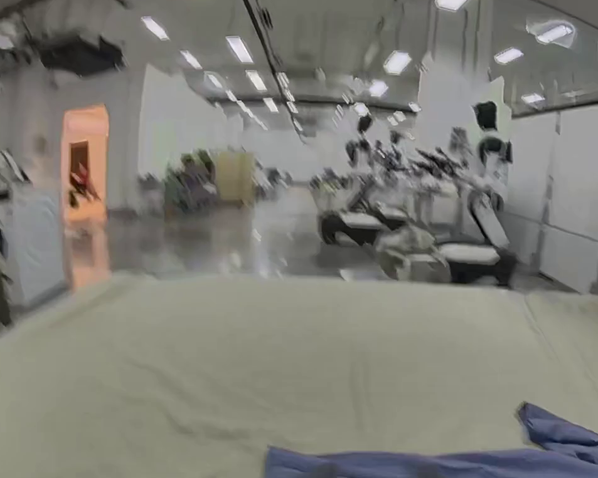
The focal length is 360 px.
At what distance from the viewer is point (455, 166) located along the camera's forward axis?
2410mm

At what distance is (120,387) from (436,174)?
9.402ft

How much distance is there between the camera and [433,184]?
395.0cm

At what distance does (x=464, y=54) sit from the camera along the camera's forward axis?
18.366 feet

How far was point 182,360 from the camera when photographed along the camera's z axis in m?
0.609

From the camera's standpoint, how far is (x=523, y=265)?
133.14 inches

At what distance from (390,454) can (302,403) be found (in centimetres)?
16.2

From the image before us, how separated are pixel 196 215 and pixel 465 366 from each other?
6.790 m

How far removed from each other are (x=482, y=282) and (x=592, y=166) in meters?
1.529

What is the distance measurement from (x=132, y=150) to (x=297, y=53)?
4407 mm

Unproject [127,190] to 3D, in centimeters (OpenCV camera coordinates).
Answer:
(-355.0, -110.4, 696.0)

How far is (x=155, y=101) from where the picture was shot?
23.413ft

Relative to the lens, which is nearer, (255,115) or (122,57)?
(122,57)

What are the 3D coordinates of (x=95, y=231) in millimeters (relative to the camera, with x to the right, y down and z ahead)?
(-3502, -278, 5642)

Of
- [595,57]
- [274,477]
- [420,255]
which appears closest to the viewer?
[274,477]

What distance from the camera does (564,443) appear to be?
330 mm

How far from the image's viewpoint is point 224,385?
52.9cm

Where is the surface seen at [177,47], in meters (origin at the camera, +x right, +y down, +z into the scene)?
(-3.100, -4.730, 7.862)

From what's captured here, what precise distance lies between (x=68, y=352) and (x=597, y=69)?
423.15 inches

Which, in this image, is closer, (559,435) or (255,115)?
(559,435)

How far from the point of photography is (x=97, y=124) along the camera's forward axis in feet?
22.588

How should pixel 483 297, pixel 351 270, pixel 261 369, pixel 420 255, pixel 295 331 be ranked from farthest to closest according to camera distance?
1. pixel 351 270
2. pixel 420 255
3. pixel 483 297
4. pixel 295 331
5. pixel 261 369

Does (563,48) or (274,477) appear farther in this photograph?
(563,48)
